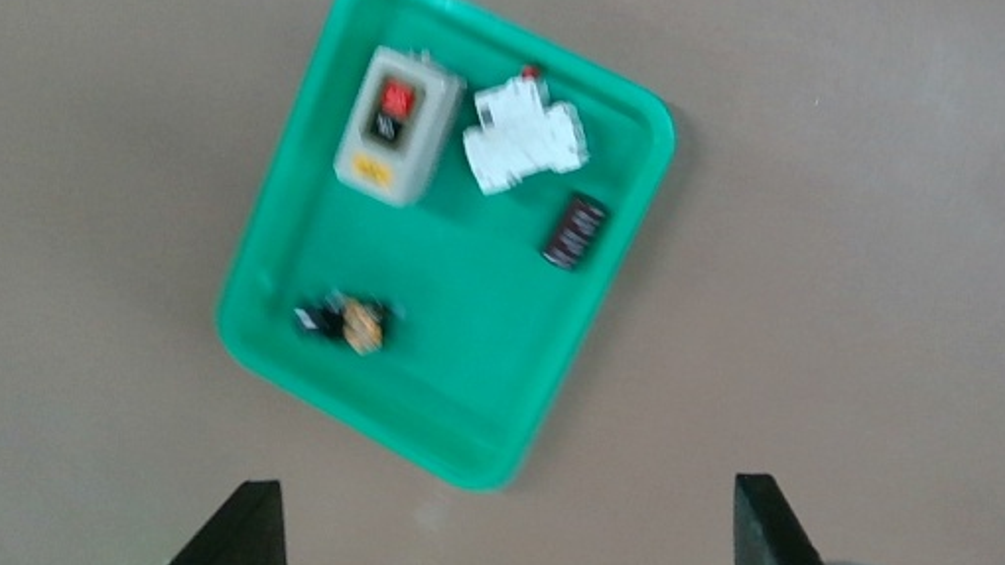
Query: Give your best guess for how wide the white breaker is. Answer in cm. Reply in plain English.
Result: About 8.1 centimeters, judging by the image.
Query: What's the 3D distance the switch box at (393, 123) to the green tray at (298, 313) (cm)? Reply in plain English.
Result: roughly 17.6 centimeters
